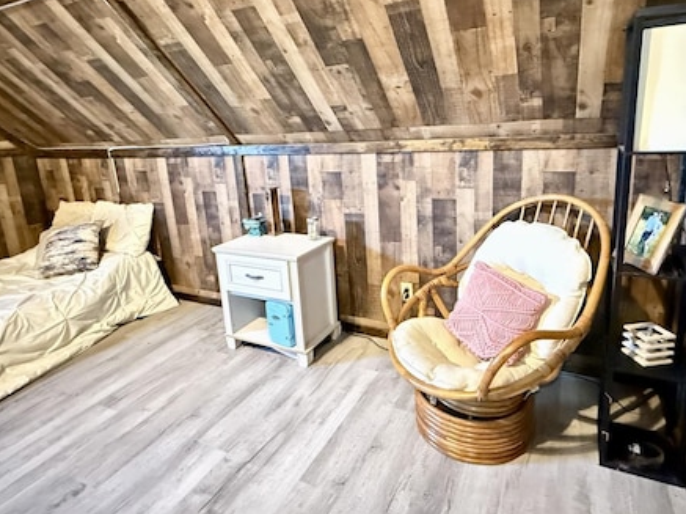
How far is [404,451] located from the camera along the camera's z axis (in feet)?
5.93

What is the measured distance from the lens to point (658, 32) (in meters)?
1.17

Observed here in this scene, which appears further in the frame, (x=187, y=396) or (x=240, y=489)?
(x=187, y=396)

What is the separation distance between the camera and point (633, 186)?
5.83 ft

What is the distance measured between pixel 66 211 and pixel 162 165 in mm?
1099

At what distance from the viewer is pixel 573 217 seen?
1.96 metres

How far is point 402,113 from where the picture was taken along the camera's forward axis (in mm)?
2087

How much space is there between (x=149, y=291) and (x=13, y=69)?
1.75m

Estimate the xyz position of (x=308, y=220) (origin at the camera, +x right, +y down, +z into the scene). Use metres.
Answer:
(-0.22, -0.25, 2.66)

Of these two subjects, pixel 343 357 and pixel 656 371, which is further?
pixel 343 357

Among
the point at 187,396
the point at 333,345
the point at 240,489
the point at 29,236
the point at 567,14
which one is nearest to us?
the point at 567,14

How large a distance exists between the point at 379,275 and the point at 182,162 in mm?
1740

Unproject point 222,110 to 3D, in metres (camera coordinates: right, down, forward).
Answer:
(-0.75, -0.92, 2.52)

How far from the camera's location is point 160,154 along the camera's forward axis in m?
3.17

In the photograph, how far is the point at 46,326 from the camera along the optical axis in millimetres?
2651

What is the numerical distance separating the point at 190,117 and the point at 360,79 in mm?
1323

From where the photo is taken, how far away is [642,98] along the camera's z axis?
1235 millimetres

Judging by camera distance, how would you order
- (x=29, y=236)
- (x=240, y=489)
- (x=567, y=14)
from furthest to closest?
1. (x=29, y=236)
2. (x=240, y=489)
3. (x=567, y=14)

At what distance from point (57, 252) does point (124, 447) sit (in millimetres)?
1837

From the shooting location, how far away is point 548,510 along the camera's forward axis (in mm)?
1504

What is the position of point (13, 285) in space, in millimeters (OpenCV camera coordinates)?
(-2264, 172, 2980)

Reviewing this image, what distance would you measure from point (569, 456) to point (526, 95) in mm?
1539

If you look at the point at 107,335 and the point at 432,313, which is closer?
the point at 432,313
